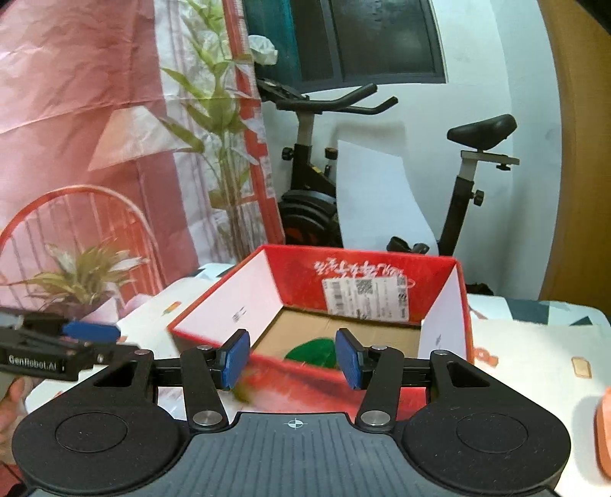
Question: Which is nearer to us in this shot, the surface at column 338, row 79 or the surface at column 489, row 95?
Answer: The surface at column 489, row 95.

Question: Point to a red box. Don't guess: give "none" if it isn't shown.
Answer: column 367, row 272

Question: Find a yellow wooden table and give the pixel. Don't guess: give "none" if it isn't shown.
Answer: none

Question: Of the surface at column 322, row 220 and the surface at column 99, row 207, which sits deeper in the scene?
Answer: The surface at column 322, row 220.

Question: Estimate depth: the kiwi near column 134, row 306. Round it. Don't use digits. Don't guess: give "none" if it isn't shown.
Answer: none

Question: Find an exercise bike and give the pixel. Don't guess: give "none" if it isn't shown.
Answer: column 317, row 184

